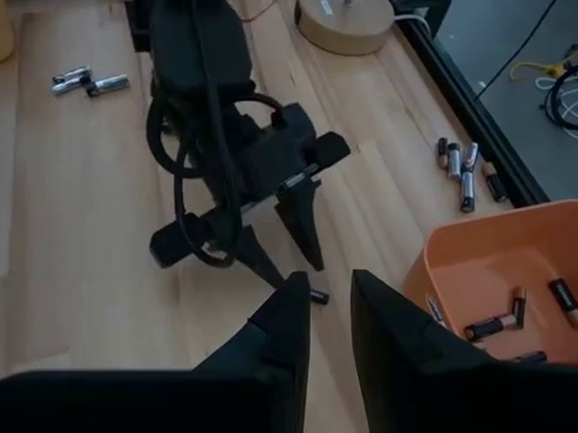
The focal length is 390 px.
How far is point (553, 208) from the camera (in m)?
0.364
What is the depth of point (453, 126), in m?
0.508
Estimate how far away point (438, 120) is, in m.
0.510
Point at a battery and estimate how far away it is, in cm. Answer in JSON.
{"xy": [559, 288], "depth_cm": 39.4}
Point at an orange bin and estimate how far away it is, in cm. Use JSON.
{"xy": [526, 247], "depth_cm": 41.6}
